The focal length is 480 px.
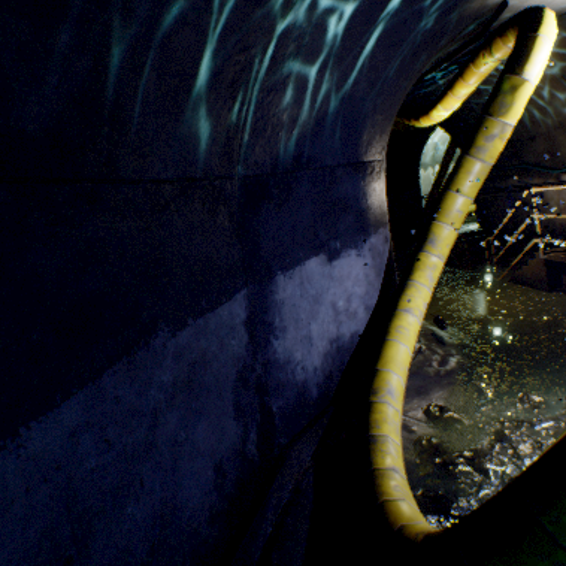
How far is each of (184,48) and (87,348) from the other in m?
1.80

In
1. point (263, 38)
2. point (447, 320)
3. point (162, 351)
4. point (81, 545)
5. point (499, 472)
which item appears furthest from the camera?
point (447, 320)

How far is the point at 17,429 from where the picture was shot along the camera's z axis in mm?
1675

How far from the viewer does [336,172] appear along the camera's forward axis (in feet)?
18.0

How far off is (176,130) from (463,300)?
9.16 metres

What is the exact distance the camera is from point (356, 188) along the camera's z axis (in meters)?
5.86

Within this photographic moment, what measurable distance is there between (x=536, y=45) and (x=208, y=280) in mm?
4894

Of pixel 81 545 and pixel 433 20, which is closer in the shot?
pixel 81 545

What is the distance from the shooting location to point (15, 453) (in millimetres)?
1658

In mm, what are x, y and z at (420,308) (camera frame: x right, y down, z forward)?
(1656, 301, 5925)

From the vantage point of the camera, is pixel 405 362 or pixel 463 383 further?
pixel 463 383

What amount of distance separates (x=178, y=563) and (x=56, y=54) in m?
2.67

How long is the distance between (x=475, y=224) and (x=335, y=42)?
12.3 metres

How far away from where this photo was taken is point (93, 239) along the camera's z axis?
224cm

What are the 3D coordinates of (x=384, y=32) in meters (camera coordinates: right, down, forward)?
(1.04, -2.60, 4.89)

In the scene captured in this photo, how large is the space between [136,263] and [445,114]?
334 inches

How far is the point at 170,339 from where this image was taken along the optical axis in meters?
2.99

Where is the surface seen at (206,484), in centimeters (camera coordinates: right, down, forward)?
(-51, 133, 321)

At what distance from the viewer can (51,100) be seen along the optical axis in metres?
1.83

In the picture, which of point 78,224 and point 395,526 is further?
point 395,526

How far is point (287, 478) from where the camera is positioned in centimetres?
427

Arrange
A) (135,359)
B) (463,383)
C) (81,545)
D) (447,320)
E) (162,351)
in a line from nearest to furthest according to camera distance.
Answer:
1. (81,545)
2. (135,359)
3. (162,351)
4. (463,383)
5. (447,320)

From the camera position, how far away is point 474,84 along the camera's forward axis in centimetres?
831
